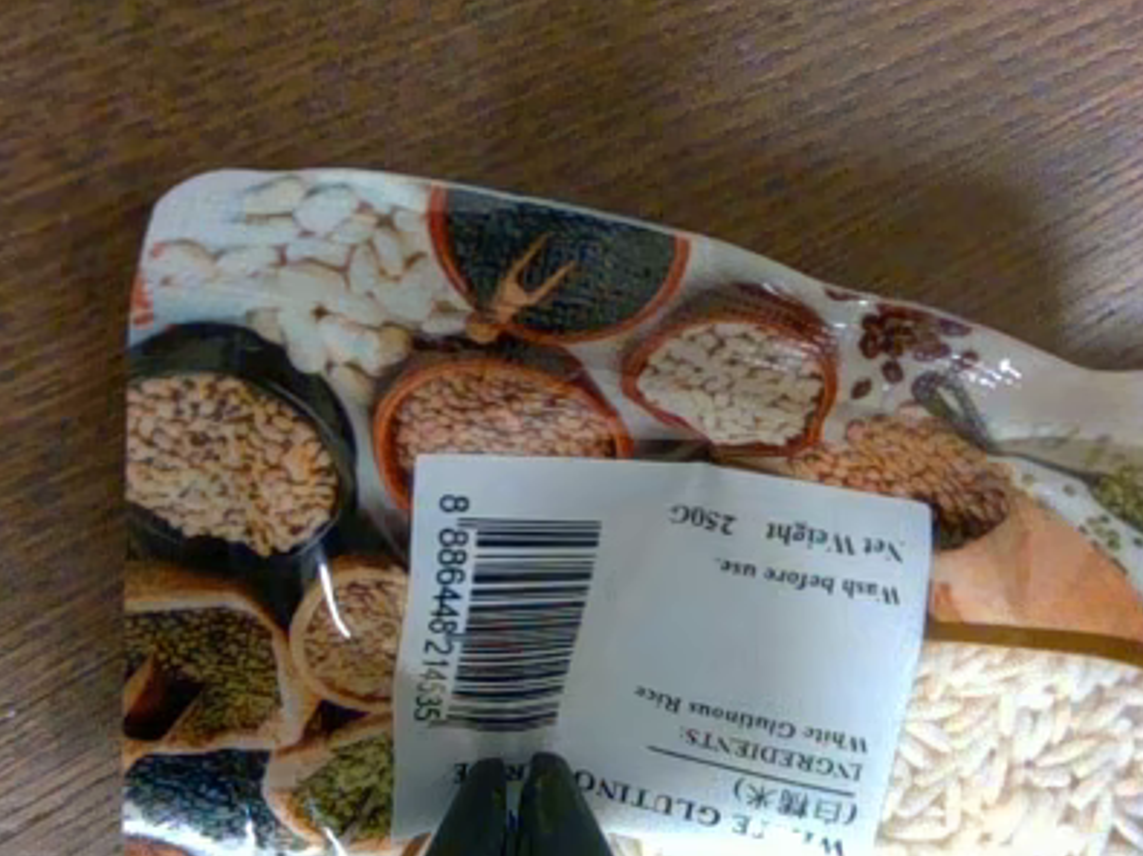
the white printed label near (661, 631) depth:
8.8 centimetres.
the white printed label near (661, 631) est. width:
4.8 centimetres.
